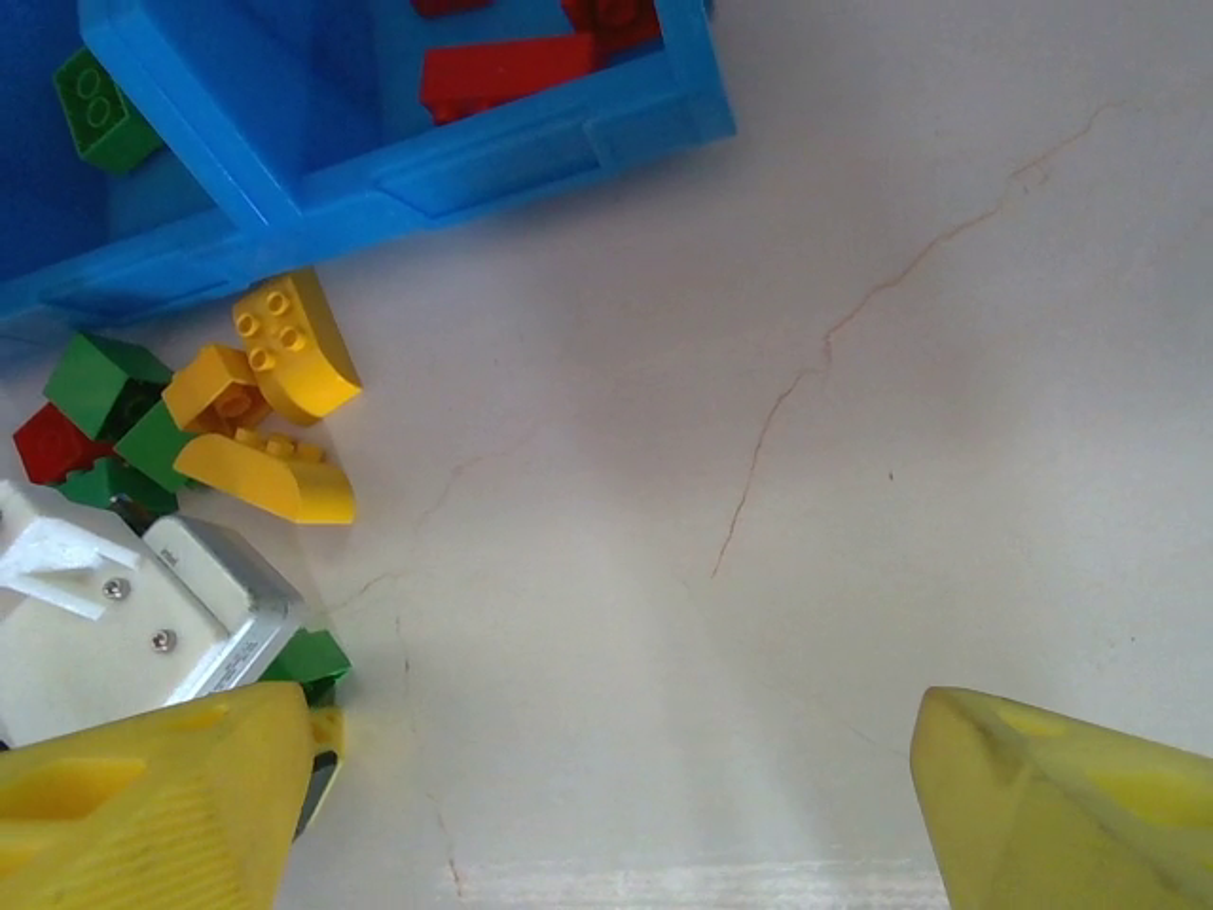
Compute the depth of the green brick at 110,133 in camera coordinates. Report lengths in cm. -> Roughly 32.0 cm.
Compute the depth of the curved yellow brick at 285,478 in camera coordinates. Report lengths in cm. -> Roughly 26.7 cm.
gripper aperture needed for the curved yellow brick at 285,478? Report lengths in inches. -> roughly 1.1 in
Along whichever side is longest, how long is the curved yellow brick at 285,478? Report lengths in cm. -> Around 6.4 cm, longest side.
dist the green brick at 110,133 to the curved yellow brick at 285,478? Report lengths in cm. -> I get 18.6 cm.
